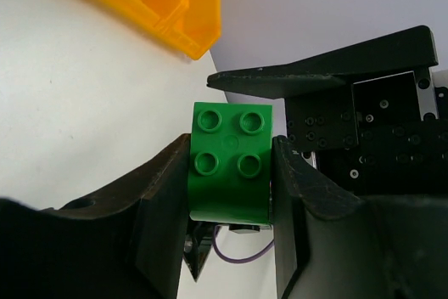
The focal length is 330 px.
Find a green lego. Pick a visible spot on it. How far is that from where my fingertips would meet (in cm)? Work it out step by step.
Where the fingertips would meet: at (229, 141), depth ≈ 14.9 cm
Green lego: at (231, 140), depth ≈ 13.0 cm
Ahead = object depth − fingertip depth = 13.0 − 14.9 = -1.9 cm
Right of the fingertips ≈ 0.1 cm
Down from the fingertips ≈ -0.2 cm
Distance = √(ahead² + right² + down²) = √((-1.9)² + 0.1² + (-0.2)²) = 1.9 cm
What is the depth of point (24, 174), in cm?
33.2
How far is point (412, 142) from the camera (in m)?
0.178
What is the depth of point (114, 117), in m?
0.454
